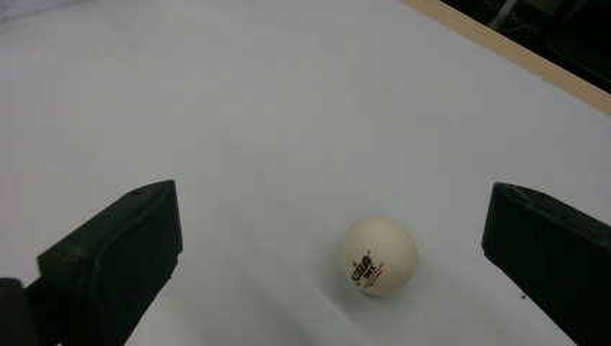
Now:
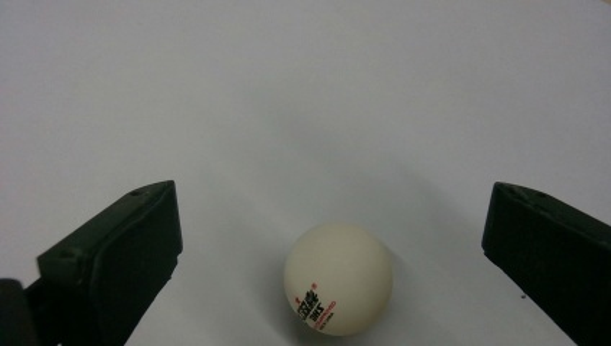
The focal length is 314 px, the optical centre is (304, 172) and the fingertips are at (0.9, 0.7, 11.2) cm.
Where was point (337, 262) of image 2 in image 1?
[383, 237]
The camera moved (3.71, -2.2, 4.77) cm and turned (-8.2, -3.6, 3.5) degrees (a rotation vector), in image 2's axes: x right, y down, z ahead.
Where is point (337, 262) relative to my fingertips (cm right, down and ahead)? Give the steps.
Same point in image 1: (383, 237)
Lens distortion: small
Without the rotation = (383, 237) rotated by (8.2, 3.6, -3.5) degrees = (405, 186)
Disparity in y = 186 - 262 = -76 px
Pixels from centre = 186 - 172 = 14 px
Depth = (focal length × move down - pixels from centre × move ahead) / disparity = (314 × (-2.2) - 14 × 4.77) / (-76) = (-690.8 - 66.78) / (-76) = -757.58 / (-76) = 10.0 cm
Right of the camera = (x - centre x) × depth / focal length = (337 - 304) × 10.0 / 314 = 1.1 cm
Down from the camera = (y - centre y) × depth / focal length = (262 - 172) × 10.0 / 314 = 2.9 cm
Offset = (right, down, depth) - fingertips = (1.1, 2.9, 10.0) - (0.9, 0.7, 11.2) = (0.2, 2.2, -1.2) cm
If I closed now, would that point be between the fingertips? maybe
